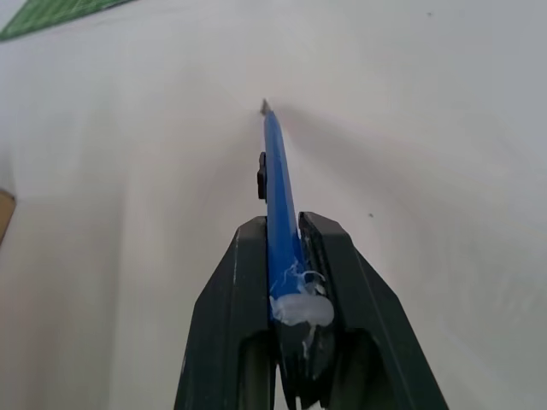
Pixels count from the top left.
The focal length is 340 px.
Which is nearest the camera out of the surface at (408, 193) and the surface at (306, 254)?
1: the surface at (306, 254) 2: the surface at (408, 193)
1
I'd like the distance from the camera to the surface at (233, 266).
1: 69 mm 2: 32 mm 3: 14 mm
1
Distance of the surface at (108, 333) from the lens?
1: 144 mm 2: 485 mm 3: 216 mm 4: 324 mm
1
